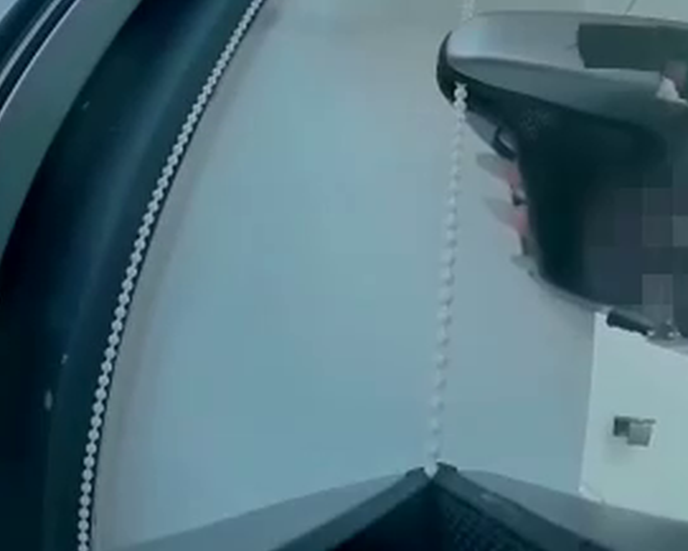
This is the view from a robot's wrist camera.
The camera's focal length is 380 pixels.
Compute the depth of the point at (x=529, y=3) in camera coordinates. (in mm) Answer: 225 mm
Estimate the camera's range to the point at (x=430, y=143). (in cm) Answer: 20.2 cm
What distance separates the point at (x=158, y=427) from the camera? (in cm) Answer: 18.2 cm
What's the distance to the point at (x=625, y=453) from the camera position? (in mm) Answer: 1353 mm
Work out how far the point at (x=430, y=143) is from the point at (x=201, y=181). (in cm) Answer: 12.7 cm
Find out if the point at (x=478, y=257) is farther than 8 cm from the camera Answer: yes
